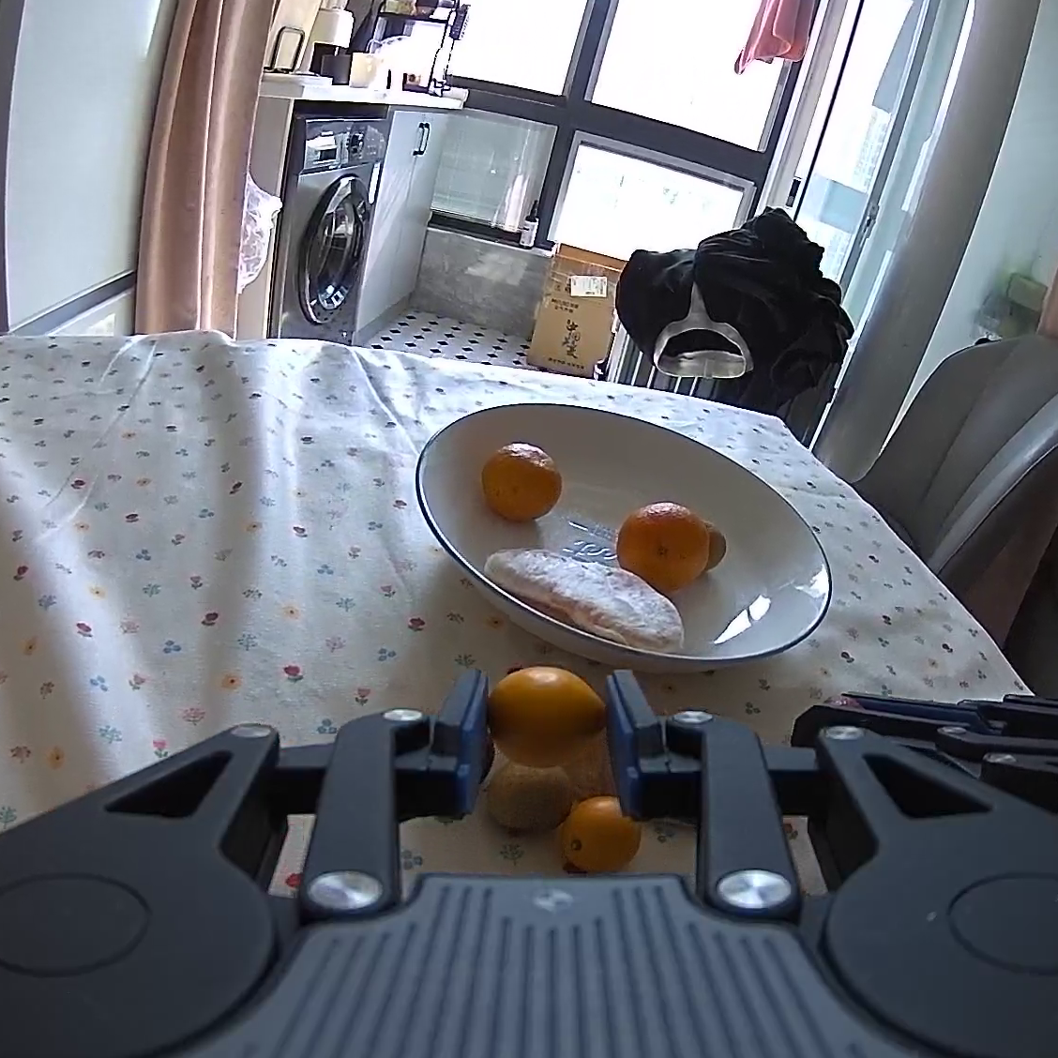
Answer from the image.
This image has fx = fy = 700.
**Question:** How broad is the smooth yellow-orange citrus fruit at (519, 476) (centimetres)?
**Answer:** 3.9 cm

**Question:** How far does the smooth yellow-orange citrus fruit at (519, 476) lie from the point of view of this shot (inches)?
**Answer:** 13.4 in

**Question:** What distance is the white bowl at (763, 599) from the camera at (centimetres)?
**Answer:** 33.7 cm

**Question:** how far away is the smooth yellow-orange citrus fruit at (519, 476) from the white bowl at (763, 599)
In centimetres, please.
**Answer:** 13.7 cm

